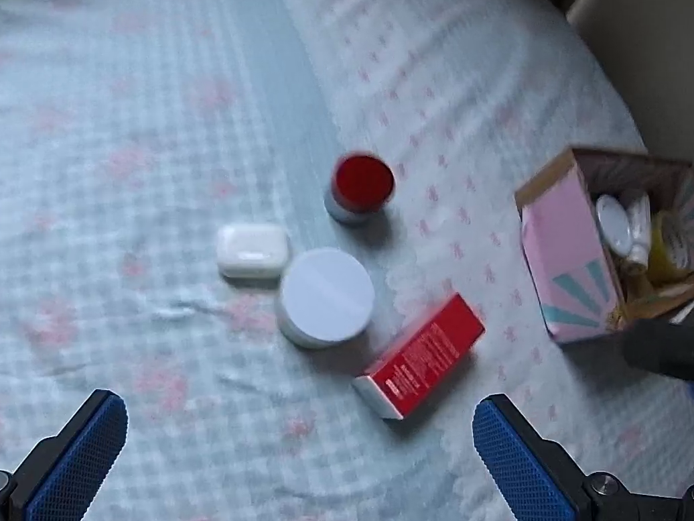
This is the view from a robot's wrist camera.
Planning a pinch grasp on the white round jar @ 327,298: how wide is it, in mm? 73 mm.
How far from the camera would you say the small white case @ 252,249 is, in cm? 31.9 cm.
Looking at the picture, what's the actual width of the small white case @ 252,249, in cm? 5.8 cm.
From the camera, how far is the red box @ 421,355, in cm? 29.4 cm.
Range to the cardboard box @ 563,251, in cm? 33.2 cm.
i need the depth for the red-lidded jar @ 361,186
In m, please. 0.329 m.
